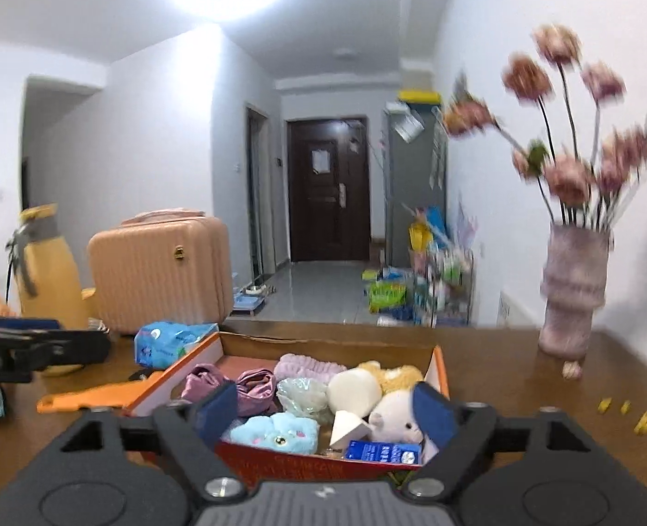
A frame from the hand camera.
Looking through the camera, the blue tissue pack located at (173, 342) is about 52 cm away.
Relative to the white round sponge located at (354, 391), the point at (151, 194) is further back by 248 cm.
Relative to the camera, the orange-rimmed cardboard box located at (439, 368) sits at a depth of 37 cm.
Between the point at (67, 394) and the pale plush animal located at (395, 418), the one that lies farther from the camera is the point at (67, 394).
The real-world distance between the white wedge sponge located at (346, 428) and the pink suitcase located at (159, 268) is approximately 47 cm.
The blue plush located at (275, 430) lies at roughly 32 cm from the camera.
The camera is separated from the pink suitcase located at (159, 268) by 61 cm.
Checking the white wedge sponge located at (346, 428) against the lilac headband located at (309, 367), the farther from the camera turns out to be the lilac headband.
